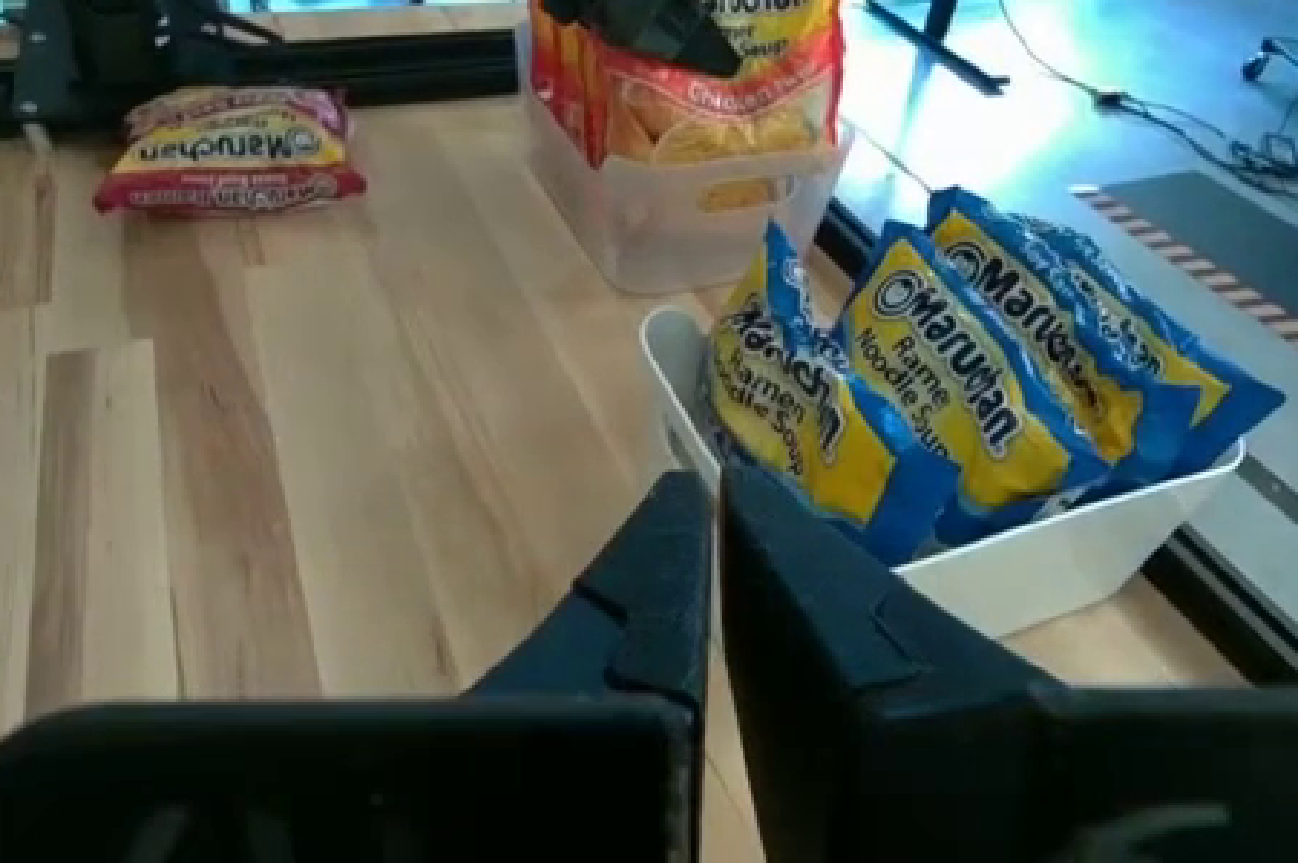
The width across the red-and-yellow Maruchan noodle packet @ (x=240, y=148) works out to 113 mm.
Between the blue Maruchan packet @ (x=801, y=421) and the red-and-yellow Maruchan noodle packet @ (x=240, y=148), the distance is 362 mm.
